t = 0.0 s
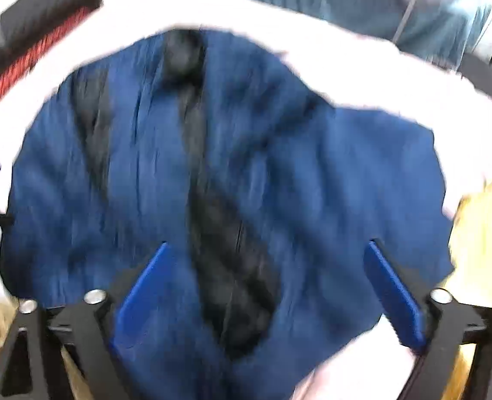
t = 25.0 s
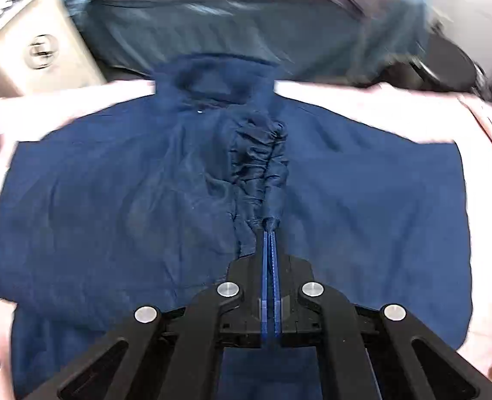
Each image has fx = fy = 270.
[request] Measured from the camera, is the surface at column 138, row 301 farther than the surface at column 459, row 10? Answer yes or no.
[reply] No
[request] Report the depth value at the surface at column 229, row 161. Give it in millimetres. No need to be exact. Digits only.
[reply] 249
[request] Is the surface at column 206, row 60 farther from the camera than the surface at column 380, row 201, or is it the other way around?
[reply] surface at column 206, row 60
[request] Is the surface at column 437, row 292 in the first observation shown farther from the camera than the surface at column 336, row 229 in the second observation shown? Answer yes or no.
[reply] No
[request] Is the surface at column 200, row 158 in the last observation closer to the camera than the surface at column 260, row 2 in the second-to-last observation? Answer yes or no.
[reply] Yes
